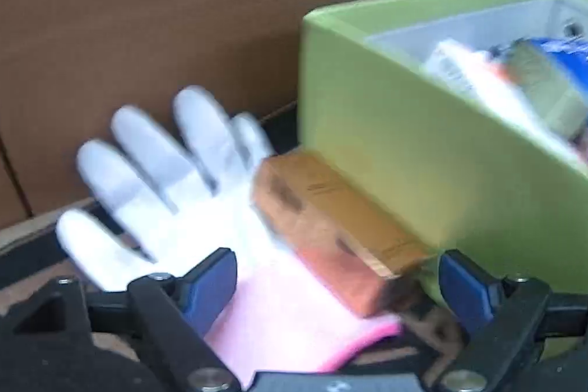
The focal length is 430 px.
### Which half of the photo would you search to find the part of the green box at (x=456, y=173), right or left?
right

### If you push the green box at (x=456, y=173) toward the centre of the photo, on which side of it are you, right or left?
right

